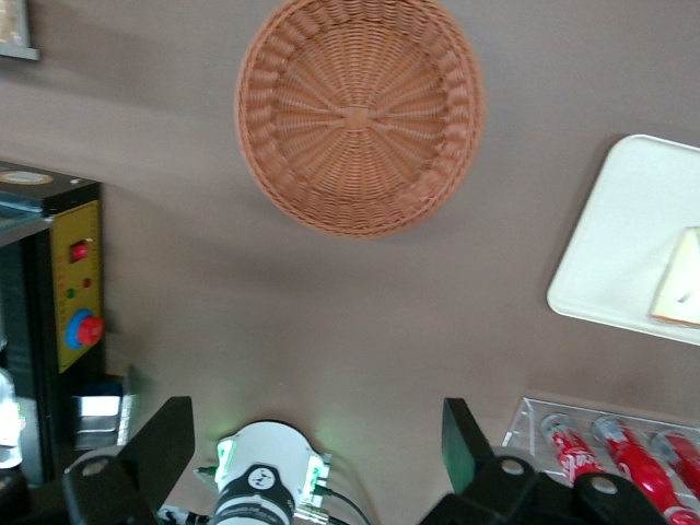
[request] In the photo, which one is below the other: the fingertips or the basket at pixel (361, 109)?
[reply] the fingertips
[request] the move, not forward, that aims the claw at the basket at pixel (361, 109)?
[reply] 1.0 in to the right, 7.4 in up
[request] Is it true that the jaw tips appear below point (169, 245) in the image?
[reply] yes
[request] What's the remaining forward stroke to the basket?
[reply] 16.0 in
